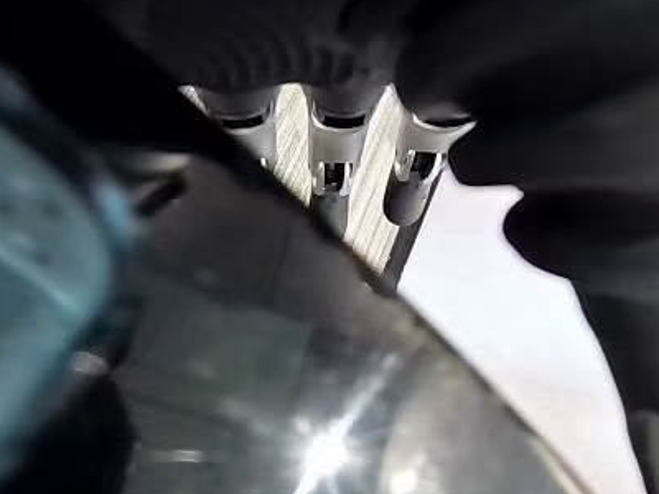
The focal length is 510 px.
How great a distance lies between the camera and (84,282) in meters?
0.12

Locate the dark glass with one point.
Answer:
(315, 478)

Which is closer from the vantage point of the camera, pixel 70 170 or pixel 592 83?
pixel 592 83

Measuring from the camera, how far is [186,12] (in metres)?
0.08

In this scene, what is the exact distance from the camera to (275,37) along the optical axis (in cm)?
7.7

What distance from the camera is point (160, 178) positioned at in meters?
0.13

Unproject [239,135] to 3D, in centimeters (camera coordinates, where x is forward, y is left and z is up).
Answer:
(14.0, 2.4, 2.9)

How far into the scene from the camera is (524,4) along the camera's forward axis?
0.172 feet

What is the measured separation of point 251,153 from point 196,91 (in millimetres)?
40

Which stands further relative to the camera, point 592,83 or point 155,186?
point 155,186

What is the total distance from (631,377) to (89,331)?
0.390 feet

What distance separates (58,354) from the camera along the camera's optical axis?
0.12 metres

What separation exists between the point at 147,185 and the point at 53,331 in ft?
0.14

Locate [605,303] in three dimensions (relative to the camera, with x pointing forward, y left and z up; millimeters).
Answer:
(64, -34, -7)

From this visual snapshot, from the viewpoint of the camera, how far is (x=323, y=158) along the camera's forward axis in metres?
0.15

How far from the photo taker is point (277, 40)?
77 millimetres

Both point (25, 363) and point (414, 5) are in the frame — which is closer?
point (414, 5)

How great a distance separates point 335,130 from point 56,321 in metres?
0.08
